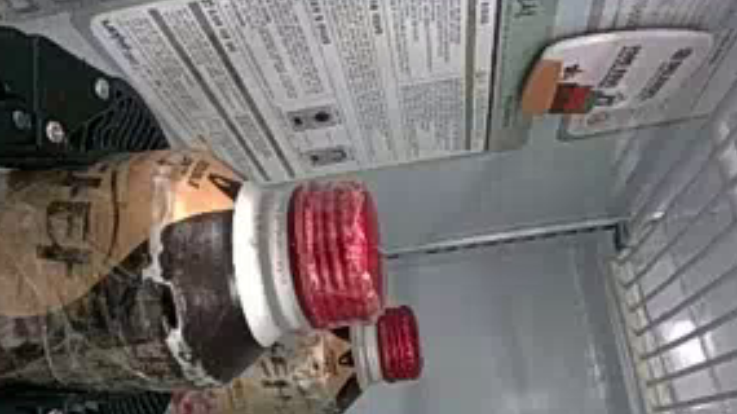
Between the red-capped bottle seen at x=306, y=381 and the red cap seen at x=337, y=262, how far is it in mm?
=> Roughly 152 mm in a straight line.
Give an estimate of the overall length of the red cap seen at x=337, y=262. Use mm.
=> I'd put the red cap seen at x=337, y=262 at 31 mm.
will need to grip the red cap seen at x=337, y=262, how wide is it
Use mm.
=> About 19 mm.
